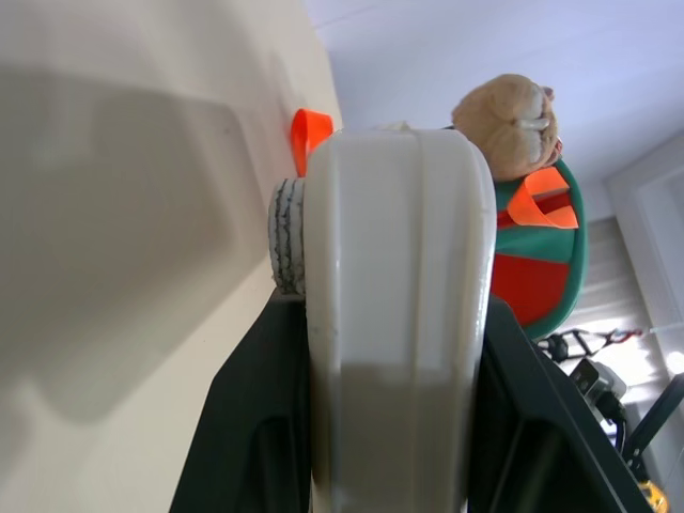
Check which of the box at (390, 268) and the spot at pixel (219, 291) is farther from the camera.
The spot at pixel (219, 291).
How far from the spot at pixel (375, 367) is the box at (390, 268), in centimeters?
~1.5 centimeters.
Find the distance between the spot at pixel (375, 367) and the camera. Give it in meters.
~0.064 meters.
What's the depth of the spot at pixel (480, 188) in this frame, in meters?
~0.063 meters.
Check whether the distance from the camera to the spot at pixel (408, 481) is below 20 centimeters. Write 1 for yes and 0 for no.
1
